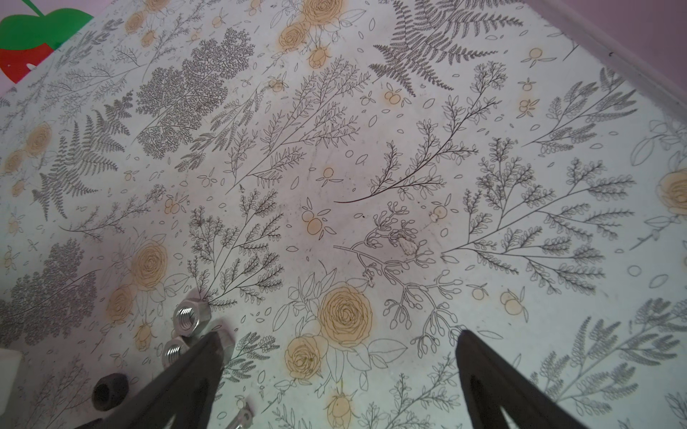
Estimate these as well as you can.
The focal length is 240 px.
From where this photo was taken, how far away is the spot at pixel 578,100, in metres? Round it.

The camera is 0.17 m from the spot at pixel 578,100.

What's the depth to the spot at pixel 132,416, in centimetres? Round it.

It's roughly 6 cm from the lens.

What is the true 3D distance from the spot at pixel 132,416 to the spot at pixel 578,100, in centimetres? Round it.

It comes to 27 cm.

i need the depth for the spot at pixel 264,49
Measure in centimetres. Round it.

That's 24 cm.

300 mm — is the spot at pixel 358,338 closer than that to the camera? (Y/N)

Y.

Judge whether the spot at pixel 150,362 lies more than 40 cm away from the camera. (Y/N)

N.

